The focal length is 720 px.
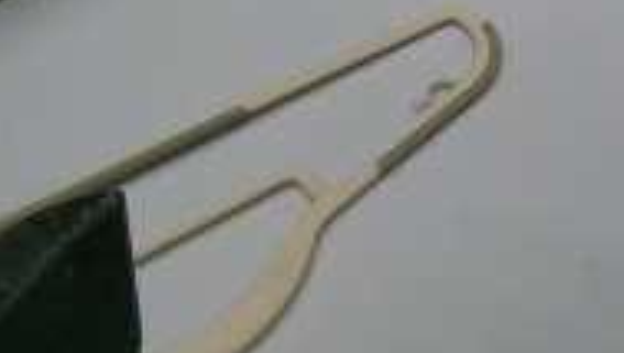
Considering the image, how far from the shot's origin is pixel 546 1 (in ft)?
1.23

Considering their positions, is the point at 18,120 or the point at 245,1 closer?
the point at 18,120

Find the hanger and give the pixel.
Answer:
(249, 206)

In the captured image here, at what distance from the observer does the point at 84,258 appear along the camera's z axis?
82 millimetres

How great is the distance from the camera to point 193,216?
301mm

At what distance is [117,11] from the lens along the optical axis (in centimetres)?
44.5

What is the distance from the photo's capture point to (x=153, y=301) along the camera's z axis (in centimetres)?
27.0

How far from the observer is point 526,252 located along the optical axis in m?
0.25

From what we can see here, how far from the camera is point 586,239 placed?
0.829 feet

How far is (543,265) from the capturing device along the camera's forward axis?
24.8 centimetres

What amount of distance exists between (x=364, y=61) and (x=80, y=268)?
0.29 m

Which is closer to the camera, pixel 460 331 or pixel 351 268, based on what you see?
pixel 460 331

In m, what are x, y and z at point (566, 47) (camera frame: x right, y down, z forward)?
(0.126, -0.064, 0.341)

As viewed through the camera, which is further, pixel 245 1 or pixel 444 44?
pixel 245 1

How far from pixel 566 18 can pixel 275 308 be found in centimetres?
22.1

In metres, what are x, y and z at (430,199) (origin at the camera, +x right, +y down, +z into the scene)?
(0.048, 0.009, 0.282)

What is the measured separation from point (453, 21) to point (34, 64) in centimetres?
23.0

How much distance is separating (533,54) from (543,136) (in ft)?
0.21
